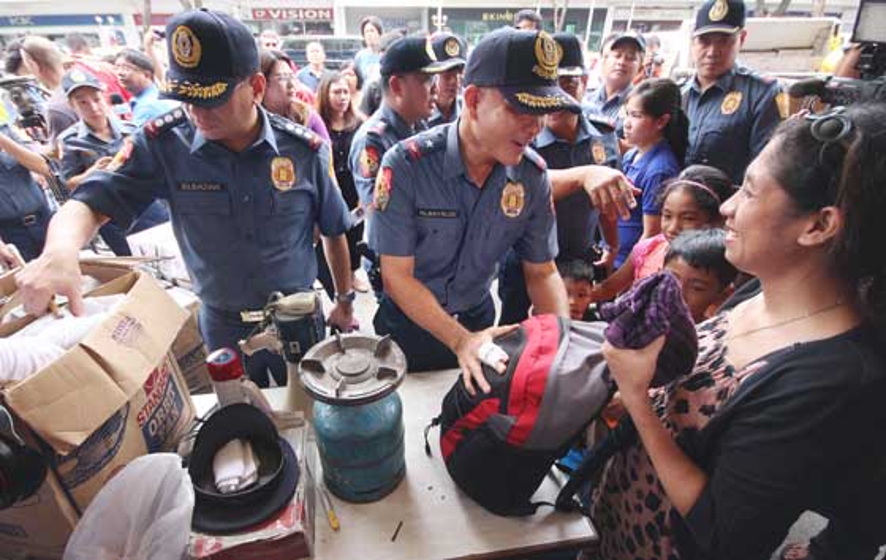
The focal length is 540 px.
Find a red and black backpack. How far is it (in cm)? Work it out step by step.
Location: (524, 412)
Edge pixels: (467, 494), (589, 323)
Size in pixels = √((589 - 467)² + (494 - 323)²) = 210 px
Actual size ≈ 38.3 cm
Distance from the camera = focal length × actual size / size in pixels = 540 × 38.3 / 210 = 98.5 cm
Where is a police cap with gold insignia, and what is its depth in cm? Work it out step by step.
Location: (521, 70)
Edge pixels: (477, 45), (579, 106)
Size in pixels = √((579 - 477)² + (106 - 45)²) = 119 px
Actual size ≈ 27.4 cm
Distance from the camera = focal length × actual size / size in pixels = 540 × 27.4 / 119 = 124.3 cm
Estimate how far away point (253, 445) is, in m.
1.016
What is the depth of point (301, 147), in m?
1.565
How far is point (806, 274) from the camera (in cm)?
87.9
